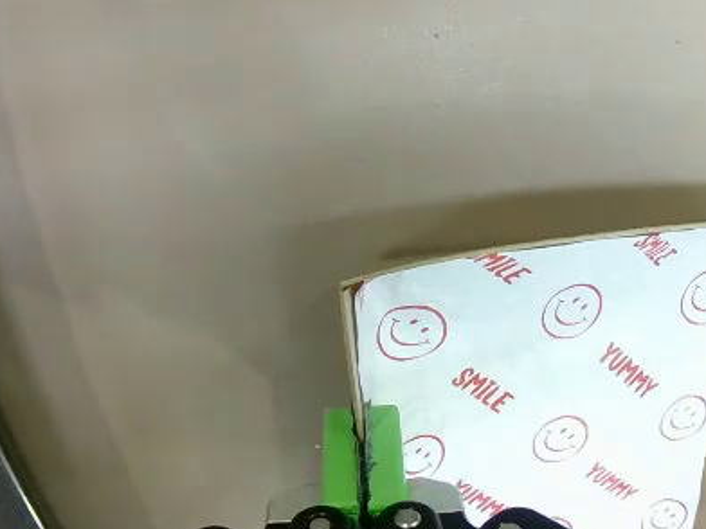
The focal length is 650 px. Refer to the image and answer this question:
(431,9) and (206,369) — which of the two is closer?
(431,9)

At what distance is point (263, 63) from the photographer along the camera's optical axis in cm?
14.6

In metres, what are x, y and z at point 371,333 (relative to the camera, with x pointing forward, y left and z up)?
(0.161, -0.005, -0.017)

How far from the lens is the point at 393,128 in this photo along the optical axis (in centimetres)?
15.3

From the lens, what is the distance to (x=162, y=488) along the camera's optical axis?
0.187m

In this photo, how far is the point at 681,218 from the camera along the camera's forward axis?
0.551ft

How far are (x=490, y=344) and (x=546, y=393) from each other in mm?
25

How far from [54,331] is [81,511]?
0.216 ft

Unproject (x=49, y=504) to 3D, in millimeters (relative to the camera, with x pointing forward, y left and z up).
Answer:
(186, 98, -78)

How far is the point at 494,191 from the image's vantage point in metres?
0.161

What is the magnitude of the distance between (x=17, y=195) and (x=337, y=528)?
0.376 ft

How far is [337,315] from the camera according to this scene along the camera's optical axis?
0.170 metres

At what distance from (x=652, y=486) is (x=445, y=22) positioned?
0.160 metres

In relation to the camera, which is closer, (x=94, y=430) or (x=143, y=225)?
(x=143, y=225)

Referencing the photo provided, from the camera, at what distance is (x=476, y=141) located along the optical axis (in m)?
0.156

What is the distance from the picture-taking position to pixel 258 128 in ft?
0.496

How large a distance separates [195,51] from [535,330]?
0.362 feet

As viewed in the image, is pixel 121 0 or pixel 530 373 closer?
pixel 121 0

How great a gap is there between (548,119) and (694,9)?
0.170ft

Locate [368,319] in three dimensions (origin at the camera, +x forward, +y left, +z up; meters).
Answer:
(0.159, -0.004, -0.013)

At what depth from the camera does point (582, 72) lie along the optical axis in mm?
151
